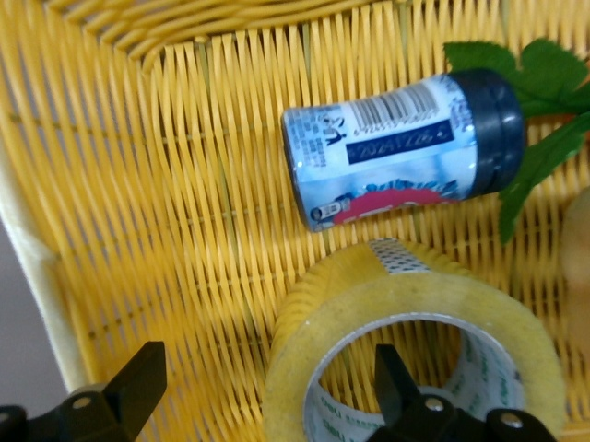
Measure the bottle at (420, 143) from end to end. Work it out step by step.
Real size ≈ 7.8 cm
Endpoints: (290, 173), (523, 121)
Apparent size = √((523 − 290)² + (173 − 121)²) = 239 px
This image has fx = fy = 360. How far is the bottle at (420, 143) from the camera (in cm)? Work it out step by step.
Depth = focal length × real size / apparent size = 360 × 7.8 / 239 = 11.7 cm
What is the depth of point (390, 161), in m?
0.119
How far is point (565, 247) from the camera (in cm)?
15.6
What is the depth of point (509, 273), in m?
0.169
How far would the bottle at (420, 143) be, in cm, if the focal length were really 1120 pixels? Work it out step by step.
Depth = focal length × real size / apparent size = 1120 × 7.8 / 239 = 36.6 cm
